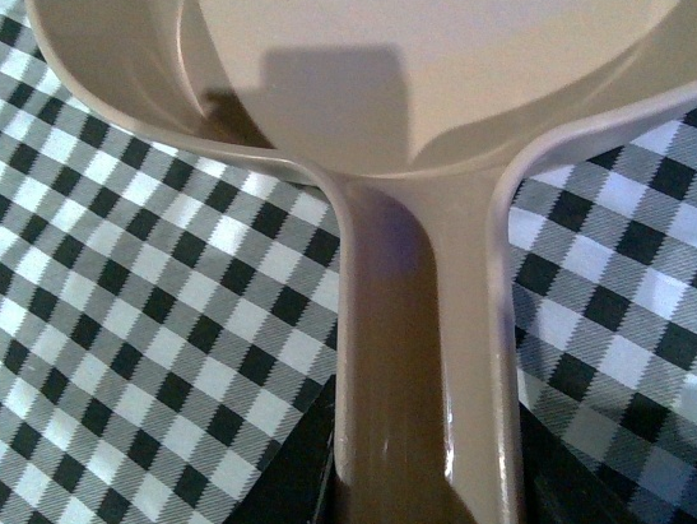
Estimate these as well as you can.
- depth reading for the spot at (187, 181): 173 mm
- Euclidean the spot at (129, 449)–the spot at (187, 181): 88 mm
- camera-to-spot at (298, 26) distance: 177 mm
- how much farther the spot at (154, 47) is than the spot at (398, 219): 70 mm
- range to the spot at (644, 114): 83 mm
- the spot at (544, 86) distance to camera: 152 mm
